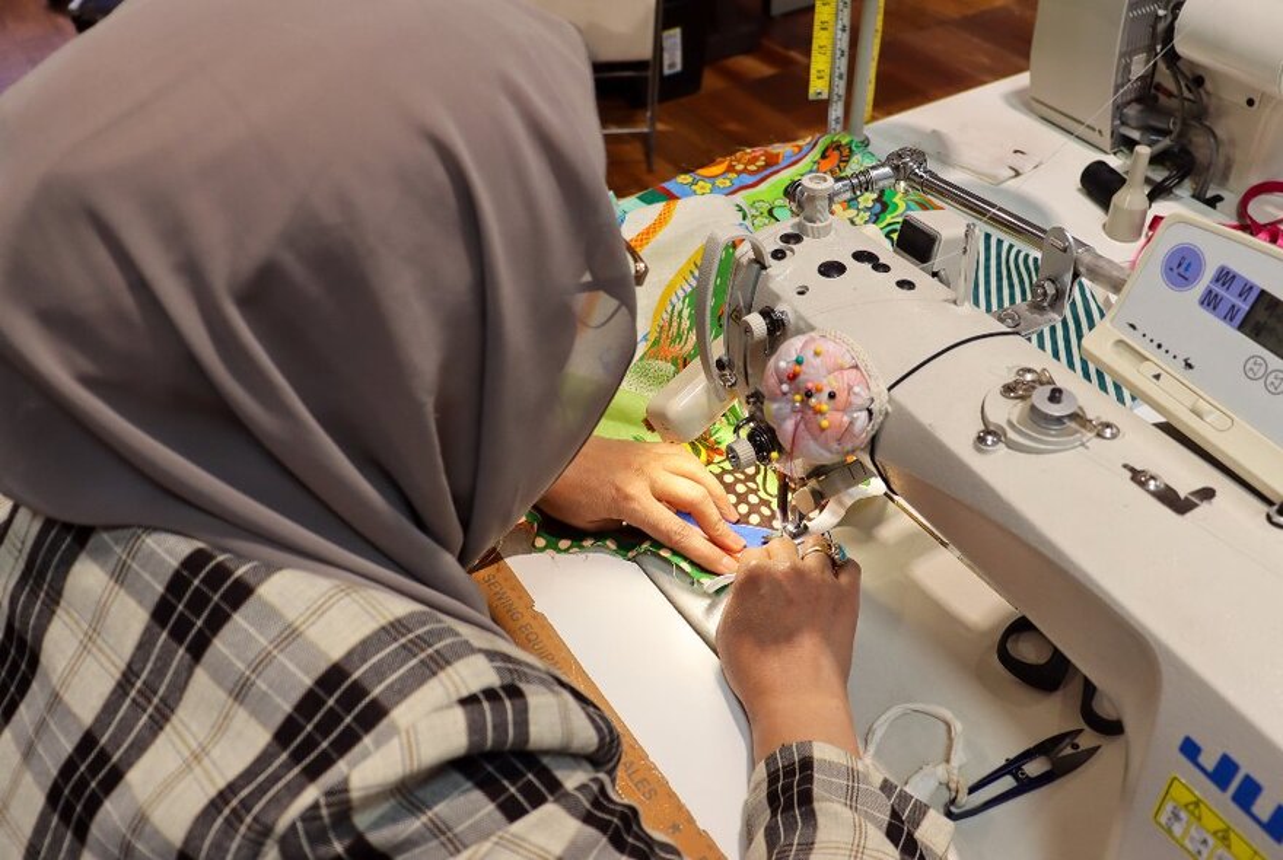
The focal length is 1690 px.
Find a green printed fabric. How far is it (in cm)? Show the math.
Location: (680, 314)
Endpoints: (527, 519), (990, 235)
Span in the image = √((990 − 527)² + (519 − 235)²) = 543 px
True span ≈ 40.4 cm
Depth = focal length × true span / span in the image = 1690 × 40.4 / 543 = 125.7 cm
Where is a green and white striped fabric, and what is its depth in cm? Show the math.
Location: (1054, 340)
Endpoints: (981, 248), (1133, 400)
Span in the image = √((1133 − 981)² + (400 − 248)²) = 215 px
True span ≈ 15.9 cm
Depth = focal length × true span / span in the image = 1690 × 15.9 / 215 = 125.0 cm
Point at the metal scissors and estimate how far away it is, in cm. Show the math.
Location: (1022, 774)
Endpoints: (945, 815), (1098, 747)
Span in the image = √((1098 − 945)² + (815 − 747)²) = 167 px
True span ≈ 9.3 cm
Depth = focal length × true span / span in the image = 1690 × 9.3 / 167 = 94.1 cm
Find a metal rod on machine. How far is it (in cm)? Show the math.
Location: (971, 206)
Endpoints: (793, 182), (1129, 273)
Span in the image = √((1129 − 793)² + (273 − 182)²) = 348 px
True span ≈ 20.3 cm
Depth = focal length × true span / span in the image = 1690 × 20.3 / 348 = 98.6 cm
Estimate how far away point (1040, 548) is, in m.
0.824
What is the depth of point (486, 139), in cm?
74.3
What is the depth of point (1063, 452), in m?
0.840
